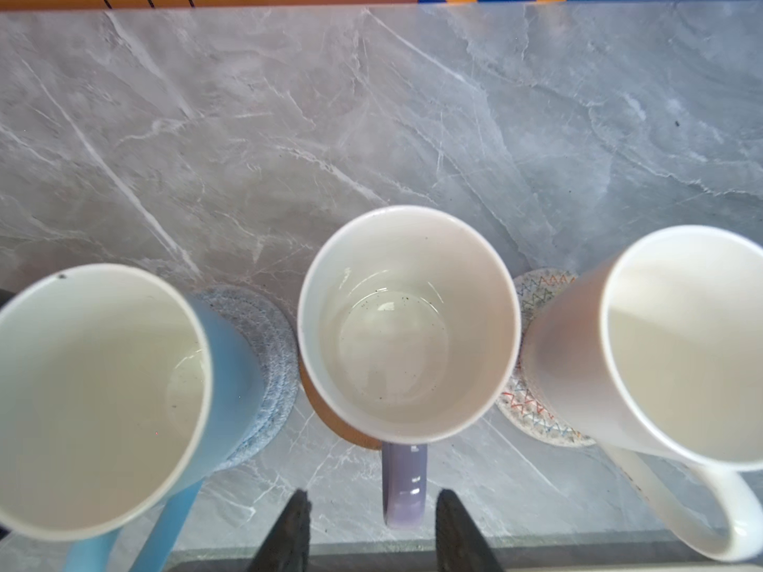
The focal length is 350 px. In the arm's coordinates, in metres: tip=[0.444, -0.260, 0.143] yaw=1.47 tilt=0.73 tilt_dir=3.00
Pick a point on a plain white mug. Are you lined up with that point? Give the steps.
Plain white mug: pixel (701, 350)
Spot straight below the gripper: (362, 457)
Offset right in the picture ~ 0.159 m
Offset up in the picture ~ 0.050 m
Picture right, in the arm's axes = (cos(yaw), sin(yaw)) = (cos(1.47), sin(1.47)) = (0.101, 0.995)
Picture up, in the arm's axes = (-sin(yaw), cos(yaw)) = (-0.995, 0.101)
Move = offset right * picture right + offset up * picture up = 0.159 * (0.101, 0.995) + 0.050 * (-0.995, 0.101) = (-0.034, 0.163) m
New position = tip + move = (0.444, -0.260) + (-0.034, 0.163) = (0.410, -0.097) m
Distance to move = sqrt((-0.034)**2 + 0.163**2) = 0.167 m
Lined up (within 0.02 m)? 0.167 >= 0.02, so no
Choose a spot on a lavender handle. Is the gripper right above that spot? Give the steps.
Lavender handle: pixel (405, 492)
Spot straight below the gripper: (362, 457)
Offset right in the picture ~ 0.015 m
Offset up in the picture ~ -0.003 m
Picture right, in the arm's axes = (cos(yaw), sin(yaw)) = (cos(1.47), sin(1.47)) = (0.101, 0.995)
Picture up, in the arm's axes = (-sin(yaw), cos(yaw)) = (-0.995, 0.101)
Move = offset right * picture right + offset up * picture up = 0.015 * (0.101, 0.995) + (-0.003) * (-0.995, 0.101) = (0.005, 0.015) m
New position = tip + move = (0.444, -0.260) + (0.005, 0.015) = (0.449, -0.245) m
Distance to move = sqrt(0.005**2 + 0.015**2) = 0.016 m
Lined up (within 0.02 m)? 0.016 < 0.02, so yes
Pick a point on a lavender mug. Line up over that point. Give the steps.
Lavender mug: pixel (409, 322)
Spot straight below the gripper: (362, 457)
Offset right in the picture ~ 0.029 m
Offset up in the picture ~ 0.075 m
Picture right, in the arm's axes = (cos(yaw), sin(yaw)) = (cos(1.47), sin(1.47)) = (0.101, 0.995)
Picture up, in the arm's axes = (-sin(yaw), cos(yaw)) = (-0.995, 0.101)
Move = offset right * picture right + offset up * picture up = 0.029 * (0.101, 0.995) + 0.075 * (-0.995, 0.101) = (-0.072, 0.036) m
New position = tip + move = (0.444, -0.260) + (-0.072, 0.036) = (0.372, -0.224) m
Distance to move = sqrt((-0.072)**2 + 0.036**2) = 0.080 m
Already lined up (within 0.02 m)? 0.080 >= 0.02, so no
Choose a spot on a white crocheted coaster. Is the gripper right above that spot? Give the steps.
White crocheted coaster: pixel (531, 404)
Spot straight below the gripper: (362, 457)
Offset right in the picture ~ 0.105 m
Offset up in the picture ~ 0.029 m
Picture right, in the arm's axes = (cos(yaw), sin(yaw)) = (cos(1.47), sin(1.47)) = (0.101, 0.995)
Picture up, in the arm's axes = (-sin(yaw), cos(yaw)) = (-0.995, 0.101)
Move = offset right * picture right + offset up * picture up = 0.105 * (0.101, 0.995) + 0.029 * (-0.995, 0.101) = (-0.018, 0.107) m
New position = tip + move = (0.444, -0.260) + (-0.018, 0.107) = (0.426, -0.153) m
Distance to move = sqrt((-0.018)**2 + 0.107**2) = 0.109 m
Lined up (within 0.02 m)? 0.109 >= 0.02, so no
